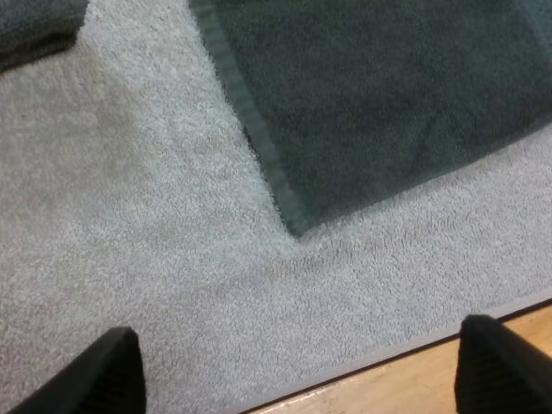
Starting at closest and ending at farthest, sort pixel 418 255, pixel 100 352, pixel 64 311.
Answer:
pixel 100 352
pixel 64 311
pixel 418 255

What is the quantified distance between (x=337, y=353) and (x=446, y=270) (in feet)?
0.272

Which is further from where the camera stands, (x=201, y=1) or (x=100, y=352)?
(x=201, y=1)

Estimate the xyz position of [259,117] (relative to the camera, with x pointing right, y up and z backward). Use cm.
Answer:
(-1.0, 5.1, -32.6)

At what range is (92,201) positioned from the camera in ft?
0.969

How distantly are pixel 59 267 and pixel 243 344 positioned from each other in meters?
0.100

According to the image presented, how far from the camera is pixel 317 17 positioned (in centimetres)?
34.8

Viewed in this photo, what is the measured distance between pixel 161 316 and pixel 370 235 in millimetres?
125

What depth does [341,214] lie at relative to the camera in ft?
1.069

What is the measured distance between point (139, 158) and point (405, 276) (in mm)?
163

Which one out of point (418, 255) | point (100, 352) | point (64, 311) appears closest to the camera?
point (100, 352)

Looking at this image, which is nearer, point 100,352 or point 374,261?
point 100,352

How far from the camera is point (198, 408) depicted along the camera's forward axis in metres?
0.288

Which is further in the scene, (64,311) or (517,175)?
(517,175)

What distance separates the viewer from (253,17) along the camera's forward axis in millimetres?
339

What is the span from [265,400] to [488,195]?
0.182m

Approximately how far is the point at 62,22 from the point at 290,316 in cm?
18.9

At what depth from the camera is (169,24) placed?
1.071 ft

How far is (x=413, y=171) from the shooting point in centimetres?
34.2

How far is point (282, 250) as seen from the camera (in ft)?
1.029

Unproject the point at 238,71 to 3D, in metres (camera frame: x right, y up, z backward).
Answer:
(-0.021, 0.078, -0.329)

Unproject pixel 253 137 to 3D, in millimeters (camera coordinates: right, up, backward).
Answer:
(-13, 39, -322)

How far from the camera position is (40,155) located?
0.965ft
